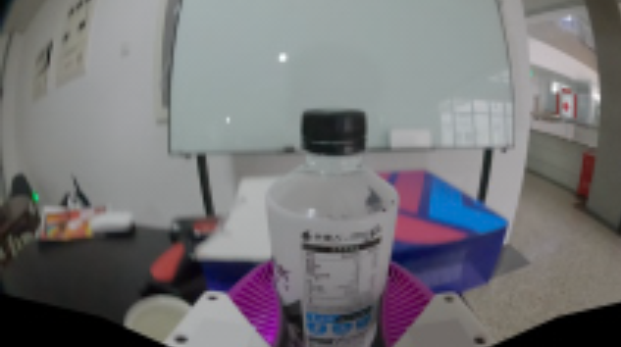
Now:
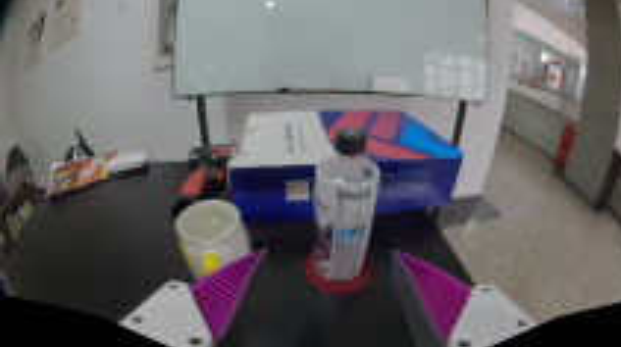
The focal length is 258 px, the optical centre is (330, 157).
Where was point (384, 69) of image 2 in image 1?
[401, 120]
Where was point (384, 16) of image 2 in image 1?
[397, 59]
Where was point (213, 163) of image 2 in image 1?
[196, 239]
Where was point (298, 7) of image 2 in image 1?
[302, 54]
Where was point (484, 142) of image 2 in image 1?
[509, 189]
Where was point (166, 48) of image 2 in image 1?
[169, 100]
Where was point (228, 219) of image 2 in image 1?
hidden
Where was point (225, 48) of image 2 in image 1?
[223, 102]
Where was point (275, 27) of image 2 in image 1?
[277, 78]
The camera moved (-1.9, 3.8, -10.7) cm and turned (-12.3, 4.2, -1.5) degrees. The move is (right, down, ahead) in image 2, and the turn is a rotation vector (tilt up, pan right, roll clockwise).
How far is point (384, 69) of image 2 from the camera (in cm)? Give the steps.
In image 1: (401, 120)
Lens distortion: small
Without the rotation = (401, 120) rotated by (12.3, -4.2, 1.5) degrees = (386, 64)
Parallax in y = 64 − 69 = -5 px, too small to triangulate
Depth ≈ 83.8 cm
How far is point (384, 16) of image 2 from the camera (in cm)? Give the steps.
In image 1: (397, 59)
Lens distortion: too large to triangulate
Depth ≈ 77.5 cm
